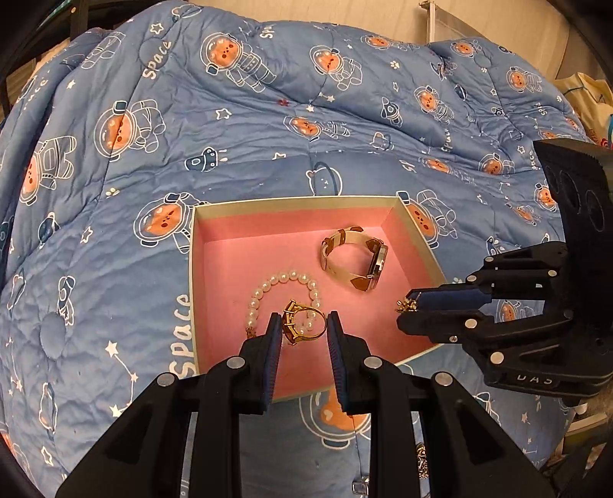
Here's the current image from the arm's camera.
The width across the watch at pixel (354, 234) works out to 6.0 centimeters.
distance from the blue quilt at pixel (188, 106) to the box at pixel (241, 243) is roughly 23.8 centimeters
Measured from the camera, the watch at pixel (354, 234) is 22.7 centimeters away.
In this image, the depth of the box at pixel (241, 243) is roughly 21.4 centimeters.
